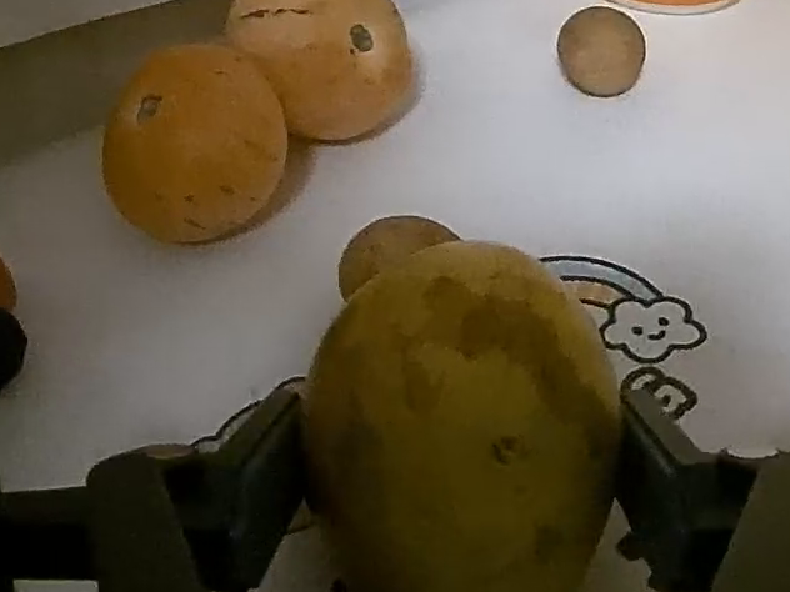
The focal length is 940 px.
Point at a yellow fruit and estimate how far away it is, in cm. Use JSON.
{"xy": [459, 401], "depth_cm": 11.6}
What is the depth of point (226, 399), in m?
0.186
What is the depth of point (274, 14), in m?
0.232
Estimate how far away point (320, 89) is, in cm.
23.5
